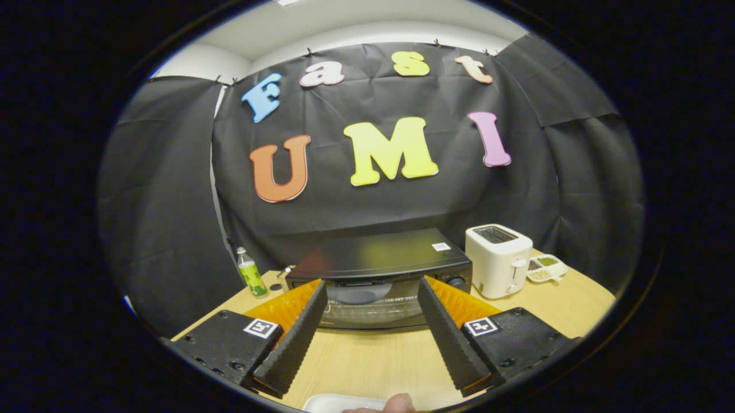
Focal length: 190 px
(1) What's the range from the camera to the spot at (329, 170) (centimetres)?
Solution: Roughly 69.1 cm.
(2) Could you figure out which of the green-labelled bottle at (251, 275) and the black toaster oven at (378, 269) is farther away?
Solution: The green-labelled bottle.
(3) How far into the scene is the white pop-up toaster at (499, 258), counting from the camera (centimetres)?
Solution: Roughly 31.0 cm.
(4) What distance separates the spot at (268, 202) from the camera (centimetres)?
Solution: Roughly 69.3 cm.
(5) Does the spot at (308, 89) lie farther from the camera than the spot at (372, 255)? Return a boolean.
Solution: True
